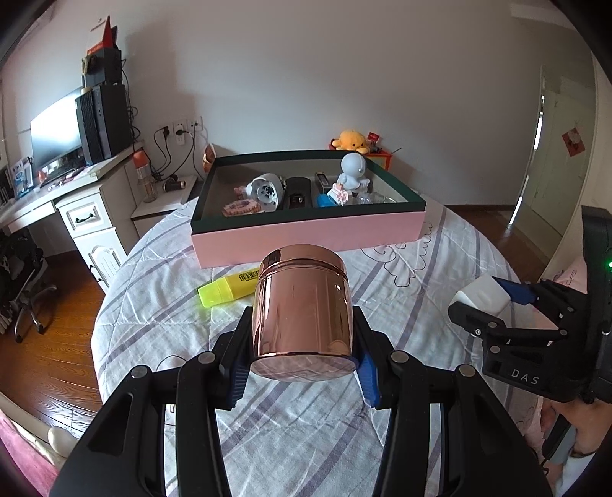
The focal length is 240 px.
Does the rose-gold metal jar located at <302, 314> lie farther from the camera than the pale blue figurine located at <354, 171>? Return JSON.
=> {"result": false}
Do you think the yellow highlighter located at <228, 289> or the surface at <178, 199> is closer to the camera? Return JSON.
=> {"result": "yellow highlighter located at <228, 289>"}
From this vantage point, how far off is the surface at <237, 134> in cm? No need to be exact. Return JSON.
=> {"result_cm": 118}
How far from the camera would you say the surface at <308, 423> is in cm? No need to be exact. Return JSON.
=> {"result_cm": 13}
